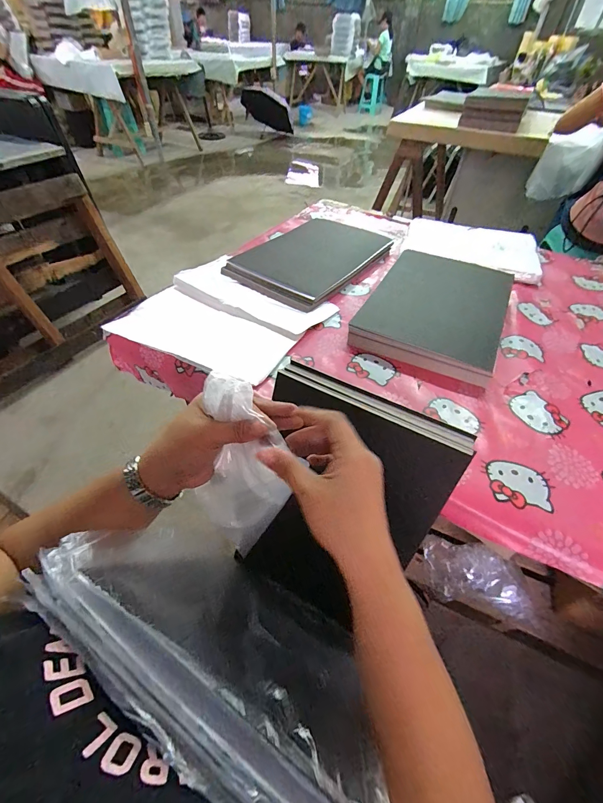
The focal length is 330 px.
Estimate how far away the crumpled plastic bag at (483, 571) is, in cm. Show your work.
Opposite edges: (423, 564), (527, 586)
True size ≈ 27.5 cm
Apparent size = √((527 - 423)² + (586 - 564)²) = 106 px
Distance from the camera = focal length · true size / apparent size = 330 · 27.5 / 106 = 85.6 cm
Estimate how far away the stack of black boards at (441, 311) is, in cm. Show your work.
Opposite edges: (350, 320), (495, 364)
True size ≈ 31.4 cm
Apparent size = √((495 - 350)² + (364 - 320)²) = 152 px
Distance from the camera = focal length · true size / apparent size = 330 · 31.4 / 152 = 68.2 cm
